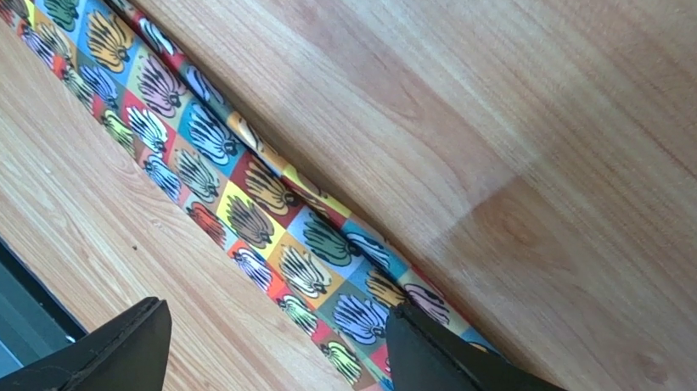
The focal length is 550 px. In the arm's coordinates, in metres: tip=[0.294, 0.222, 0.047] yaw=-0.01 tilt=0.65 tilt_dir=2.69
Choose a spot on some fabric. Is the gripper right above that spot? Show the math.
Fabric: pixel (320, 261)
Where the gripper would land: (322, 266)
Offset right in the image ≈ -0.001 m
Offset up in the image ≈ 0.001 m
Image right, in the arm's axes = (cos(yaw), sin(yaw)) = (cos(-0.01), sin(-0.01)) = (1.000, -0.010)
Image up, in the arm's axes = (-sin(yaw), cos(yaw)) = (0.010, 1.000)
Move = offset right · image right + offset up · image up = -0.001 · (1.000, -0.010) + 0.001 · (0.010, 1.000) = (-0.001, 0.001) m
Target = tip + move = (0.294, 0.222) + (-0.001, 0.001) = (0.293, 0.223) m
Length of the move = √((-0.001)² + 0.001²) = 0.001 m
Lined up (within 0.02 m)? 0.001 < 0.02, so yes
